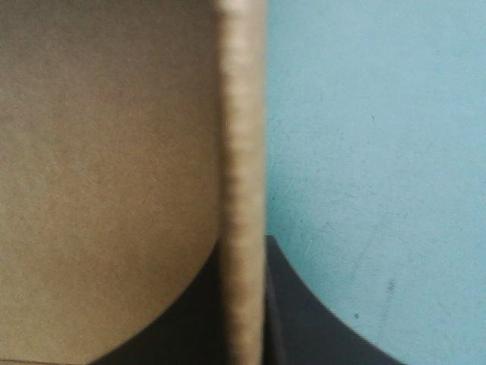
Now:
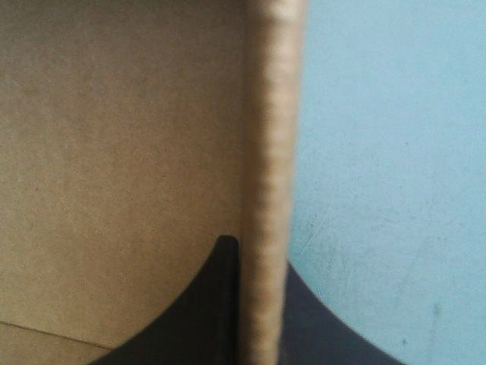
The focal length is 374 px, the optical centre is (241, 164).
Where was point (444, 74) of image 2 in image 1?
[417, 47]
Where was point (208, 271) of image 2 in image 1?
on the gripper
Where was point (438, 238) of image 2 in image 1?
[398, 214]
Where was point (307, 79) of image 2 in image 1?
[276, 49]
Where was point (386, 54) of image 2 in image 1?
[359, 24]
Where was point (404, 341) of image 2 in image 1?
[356, 314]
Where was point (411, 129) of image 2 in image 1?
[378, 103]
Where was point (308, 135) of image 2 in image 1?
[274, 108]
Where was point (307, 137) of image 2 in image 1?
[273, 109]
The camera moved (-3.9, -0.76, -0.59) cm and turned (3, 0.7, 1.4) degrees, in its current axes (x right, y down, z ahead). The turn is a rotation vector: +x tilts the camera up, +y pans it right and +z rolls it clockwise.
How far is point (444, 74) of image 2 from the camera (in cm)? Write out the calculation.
In image 1: (417, 47)
Lens distortion: small
Without the rotation = (417, 47) rotated by (-3, -0.7, -1.4) degrees = (406, 65)
Parallax in x = 406 - 444 = -38 px
Pixels from centre = 406 - 241 = 165 px
Depth = (focal length · move right - pixels from centre · move ahead) / parallax = (374 · (-3.9) - 165 · (-0.59)) / (-38) = (-1458.6 - (-97.35)) / (-38) = -1361.25 / (-38) = 35.8 cm
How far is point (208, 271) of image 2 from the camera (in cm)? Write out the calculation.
In image 1: it moves with the camera, so can't triangulate
Depth ≈ 9.4 cm
